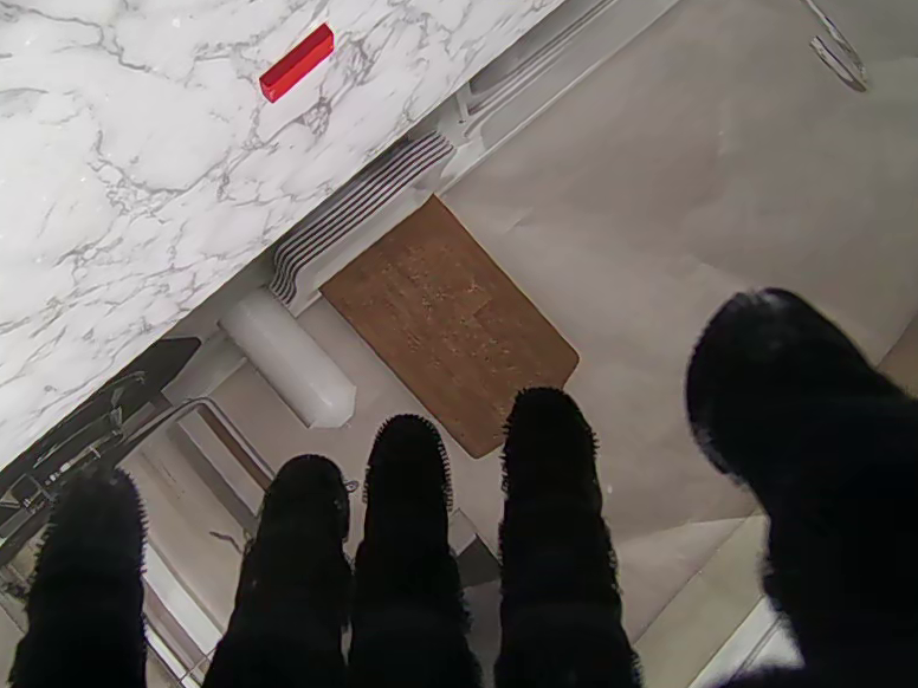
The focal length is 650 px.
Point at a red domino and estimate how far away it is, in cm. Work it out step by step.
Pixel: (314, 49)
Opposite edges: (264, 92), (333, 32)
Size in the image = √((333 - 264)² + (92 - 32)²) = 91 px
True size ≈ 4.5 cm
Depth = focal length · true size / size in the image = 650 · 4.5 / 91 = 32.1 cm
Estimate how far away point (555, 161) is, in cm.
72.7
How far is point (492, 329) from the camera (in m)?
0.696
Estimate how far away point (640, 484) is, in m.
0.699
